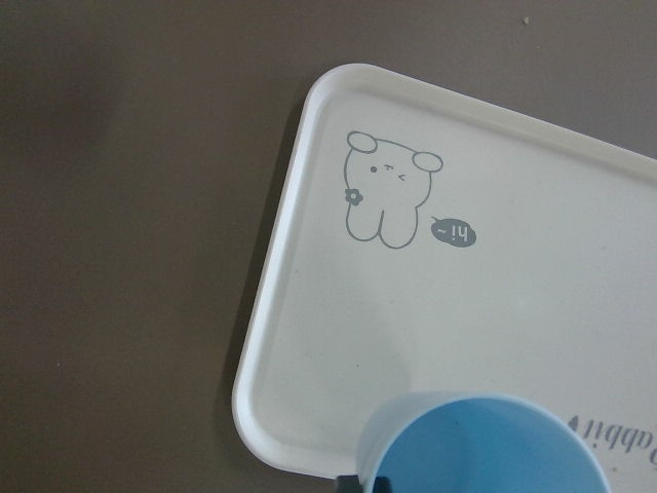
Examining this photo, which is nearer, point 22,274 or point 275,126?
point 22,274

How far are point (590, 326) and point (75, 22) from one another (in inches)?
13.47

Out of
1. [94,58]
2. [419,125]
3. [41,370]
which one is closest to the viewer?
[41,370]

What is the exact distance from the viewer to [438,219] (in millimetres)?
281

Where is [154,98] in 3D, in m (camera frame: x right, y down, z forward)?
(-0.094, -0.082, 0.258)

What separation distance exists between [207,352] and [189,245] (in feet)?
0.184

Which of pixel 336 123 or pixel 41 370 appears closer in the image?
pixel 41 370

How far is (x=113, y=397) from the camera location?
0.757 feet

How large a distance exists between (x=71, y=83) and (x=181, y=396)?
0.565 ft

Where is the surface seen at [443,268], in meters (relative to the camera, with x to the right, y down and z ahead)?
(0.066, 0.011, 0.276)

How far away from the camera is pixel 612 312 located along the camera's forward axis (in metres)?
0.295

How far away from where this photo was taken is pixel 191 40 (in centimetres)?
26.7

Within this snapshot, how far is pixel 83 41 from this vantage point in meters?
0.254

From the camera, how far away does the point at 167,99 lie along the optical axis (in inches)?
10.20

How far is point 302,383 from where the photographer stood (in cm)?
25.0

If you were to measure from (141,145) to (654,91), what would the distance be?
341mm

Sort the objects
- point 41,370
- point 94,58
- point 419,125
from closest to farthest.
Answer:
1. point 41,370
2. point 94,58
3. point 419,125

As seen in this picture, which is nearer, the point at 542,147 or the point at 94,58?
the point at 94,58

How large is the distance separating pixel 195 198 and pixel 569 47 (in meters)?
0.267

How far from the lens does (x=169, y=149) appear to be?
25.5 cm

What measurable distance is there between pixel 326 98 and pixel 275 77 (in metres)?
0.032

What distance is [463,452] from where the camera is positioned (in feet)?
0.751

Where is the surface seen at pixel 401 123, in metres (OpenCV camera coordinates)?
(0.043, -0.075, 0.285)
